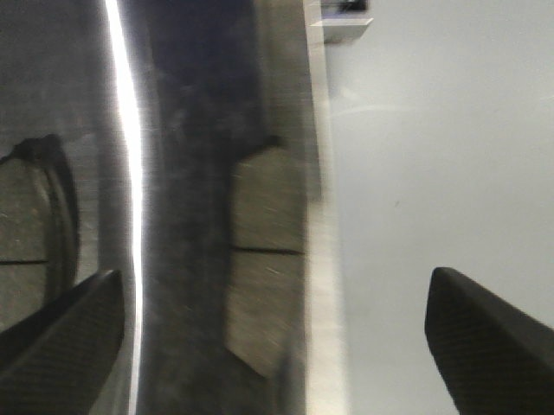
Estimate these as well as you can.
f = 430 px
1. If I'm looking through this camera, how far away is the spot at pixel <178, 65>? In metres, please. Tell me briefly.
The camera is 0.22 m from the spot at pixel <178, 65>.
2. Depth ordering question: the spot at pixel <411, 34> in front of the spot at pixel <297, 305> relative to the camera?
no
3. distance camera the spot at pixel <449, 165>
In metres, please. Tell me briefly.
Roughly 0.98 m.
4. does the camera sit more than 2 m from the spot at pixel <376, 143>
no
5. The spot at pixel <177, 136> and the spot at pixel <409, 292>: which of them is farther from the lens? Tell me briefly.
Probably the spot at pixel <409, 292>.
6. How far do you reckon the spot at pixel <178, 65> is from the spot at pixel <449, 165>? In metres, please. Tell me briefly.
Close to 0.88 m.
7. Between the spot at pixel <409, 292> and the spot at pixel <411, 34>, how far is it? In metres, please. Tell me briefly.
0.60 m
